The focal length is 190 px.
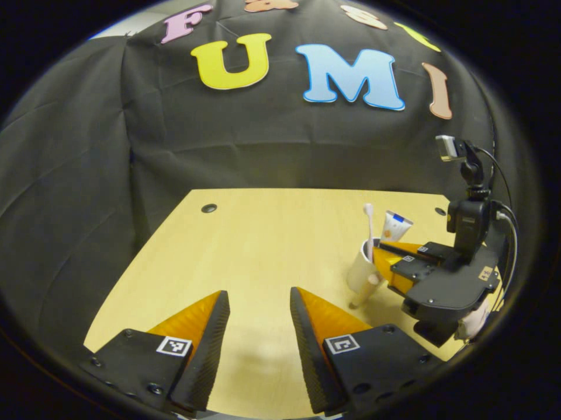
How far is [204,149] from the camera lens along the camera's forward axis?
0.691m

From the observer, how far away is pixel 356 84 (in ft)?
1.634

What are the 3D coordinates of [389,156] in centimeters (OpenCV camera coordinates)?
(45.2, -24.9, 64.5)

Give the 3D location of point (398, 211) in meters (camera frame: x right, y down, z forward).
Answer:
(0.424, 0.003, 0.576)

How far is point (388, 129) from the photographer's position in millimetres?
583

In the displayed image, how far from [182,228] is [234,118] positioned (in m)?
0.496

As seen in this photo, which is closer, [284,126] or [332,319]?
[332,319]

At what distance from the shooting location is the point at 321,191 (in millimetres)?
713

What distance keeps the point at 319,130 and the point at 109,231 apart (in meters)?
0.989

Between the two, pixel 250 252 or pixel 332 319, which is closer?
pixel 332 319

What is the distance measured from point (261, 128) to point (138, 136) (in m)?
0.580

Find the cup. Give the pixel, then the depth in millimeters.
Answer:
(360, 271), 297 millimeters

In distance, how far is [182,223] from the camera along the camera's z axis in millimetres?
523

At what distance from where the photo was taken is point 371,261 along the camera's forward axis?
0.269 metres

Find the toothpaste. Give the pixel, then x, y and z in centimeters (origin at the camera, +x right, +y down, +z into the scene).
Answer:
(392,227), at (19.8, 3.3, 28.7)

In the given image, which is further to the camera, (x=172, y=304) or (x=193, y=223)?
(x=193, y=223)

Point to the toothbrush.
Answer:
(369, 224)

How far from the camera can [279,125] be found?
2.066 feet

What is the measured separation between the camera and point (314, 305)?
0.115m

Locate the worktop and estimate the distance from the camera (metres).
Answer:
(247,244), 0.450 metres

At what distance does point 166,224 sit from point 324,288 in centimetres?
50.0
